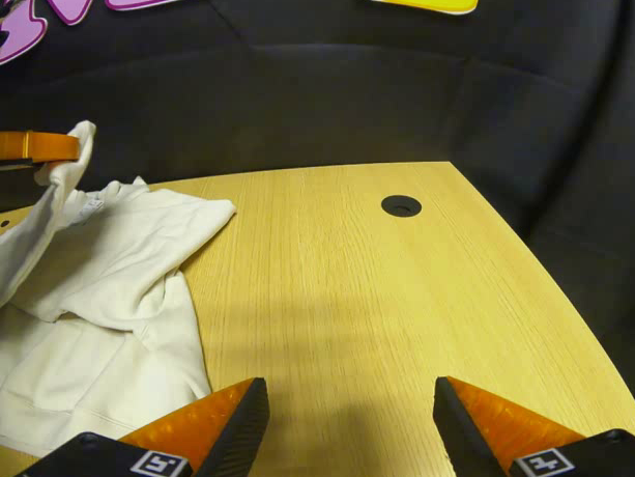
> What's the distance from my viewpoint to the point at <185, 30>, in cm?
Approximately 31.1 cm
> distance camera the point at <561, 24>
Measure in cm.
Approximately 32.1 cm
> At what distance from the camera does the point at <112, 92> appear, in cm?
Approximately 35.8 cm
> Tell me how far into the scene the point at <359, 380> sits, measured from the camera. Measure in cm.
Approximately 24.2 cm
